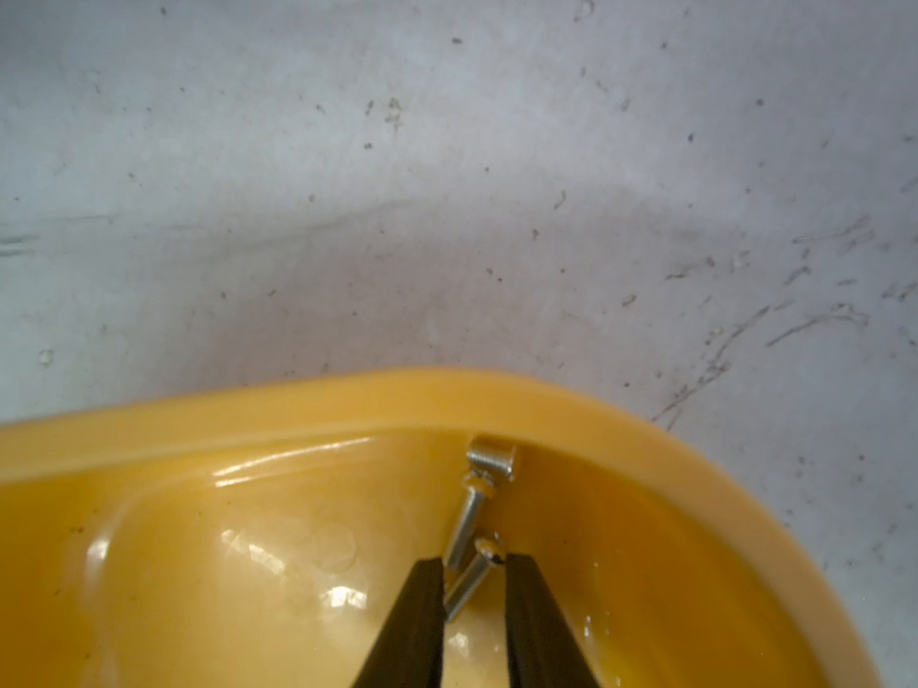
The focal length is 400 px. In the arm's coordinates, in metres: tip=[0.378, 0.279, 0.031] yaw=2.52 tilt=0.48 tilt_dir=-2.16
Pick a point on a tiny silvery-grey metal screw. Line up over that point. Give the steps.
Tiny silvery-grey metal screw: at (491, 554)
Going straight down, the gripper lands at: (472, 567)
Gap right in the image ≈ 0.005 m
Gap up in the image ≈ 0.003 m
Image right, in the arm's axes = (cos(yaw), sin(yaw)) = (cos(2.52), sin(2.52)) = (-0.813, 0.582)
Image up, in the arm's axes = (-sin(yaw), cos(yaw)) = (-0.582, -0.813)
Move = gap right · image right + gap up · image up = 0.005 · (-0.813, 0.582) + 0.003 · (-0.582, -0.813) = (-0.006, 0.000) m
Goal = tip + move = (0.378, 0.279) + (-0.006, 0.000) = (0.372, 0.279) m
Distance to move = √((-0.006)² + 0.000²) = 0.006 m
Lined up to begin with (within 0.02 m)? 0.006 < 0.02, so yes
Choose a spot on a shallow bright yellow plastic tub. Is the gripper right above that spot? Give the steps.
Shallow bright yellow plastic tub: at (156, 559)
Going straight down, the gripper lands at: (472, 567)
Gap right in the image ≈ -0.084 m
Gap up in the image ≈ -0.001 m
Image right, in the arm's axes = (cos(yaw), sin(yaw)) = (cos(2.52), sin(2.52)) = (-0.813, 0.582)
Image up, in the arm's axes = (-sin(yaw), cos(yaw)) = (-0.582, -0.813)
Move = gap right · image right + gap up · image up = -0.084 · (-0.813, 0.582) + (-0.001) · (-0.582, -0.813) = (0.069, -0.048) m
Goal = tip + move = (0.378, 0.279) + (0.069, -0.048) = (0.447, 0.231) m
Distance to move = √(0.069² + (-0.048)²) = 0.084 m
Lined up (within 0.02 m)? 0.084 ≥ 0.02, so no
